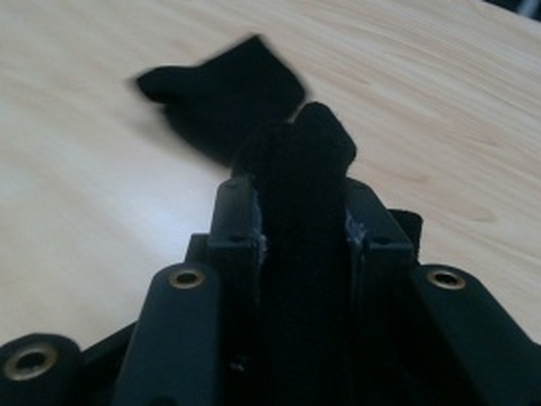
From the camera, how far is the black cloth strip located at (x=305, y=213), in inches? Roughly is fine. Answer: 4 inches
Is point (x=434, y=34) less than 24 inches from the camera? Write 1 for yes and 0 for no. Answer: 1
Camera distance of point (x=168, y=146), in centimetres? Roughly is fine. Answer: 27 centimetres
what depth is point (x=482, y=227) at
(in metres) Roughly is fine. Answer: 0.25 metres
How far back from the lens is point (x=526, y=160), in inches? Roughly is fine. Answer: 11 inches
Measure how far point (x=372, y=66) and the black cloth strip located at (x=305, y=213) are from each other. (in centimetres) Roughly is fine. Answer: 28 centimetres
